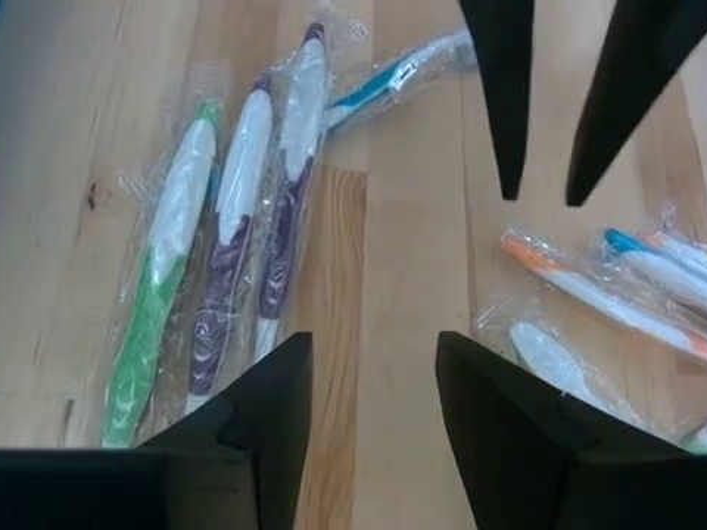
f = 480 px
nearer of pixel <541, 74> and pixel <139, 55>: pixel <139, 55>
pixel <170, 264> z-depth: 6.0 in
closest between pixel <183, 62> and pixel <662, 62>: pixel <662, 62>
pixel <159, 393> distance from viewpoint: 5.9 in
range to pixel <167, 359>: 5.9 in
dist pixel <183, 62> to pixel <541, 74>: 6.8 in
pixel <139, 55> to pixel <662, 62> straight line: 7.2 in
